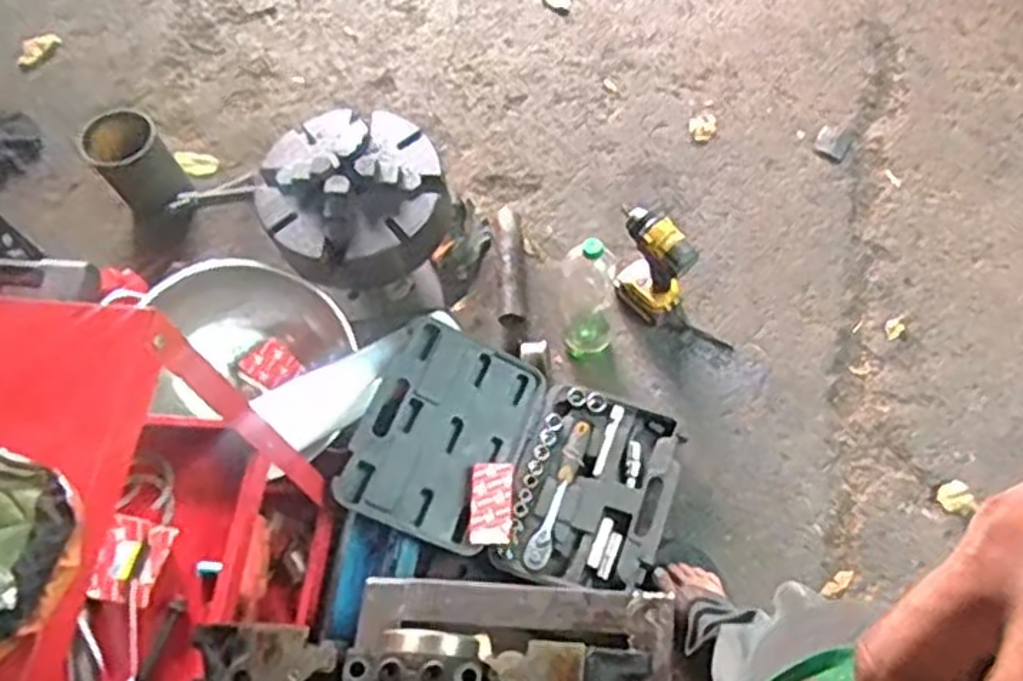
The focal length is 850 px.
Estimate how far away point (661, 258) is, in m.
1.429
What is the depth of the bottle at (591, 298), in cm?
140.5
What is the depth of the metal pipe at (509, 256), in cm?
155.9
